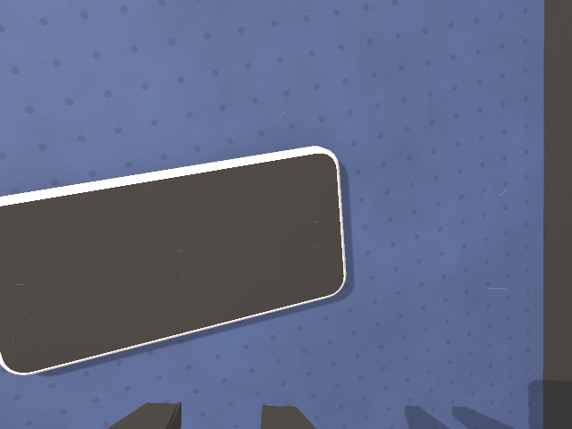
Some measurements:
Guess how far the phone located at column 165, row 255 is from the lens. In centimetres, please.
19.3

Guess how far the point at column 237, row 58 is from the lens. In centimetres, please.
18.9

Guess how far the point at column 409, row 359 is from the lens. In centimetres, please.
26.1

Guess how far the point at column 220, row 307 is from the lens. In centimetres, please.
20.7

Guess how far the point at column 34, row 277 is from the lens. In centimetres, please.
17.9

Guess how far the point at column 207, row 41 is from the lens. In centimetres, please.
18.4

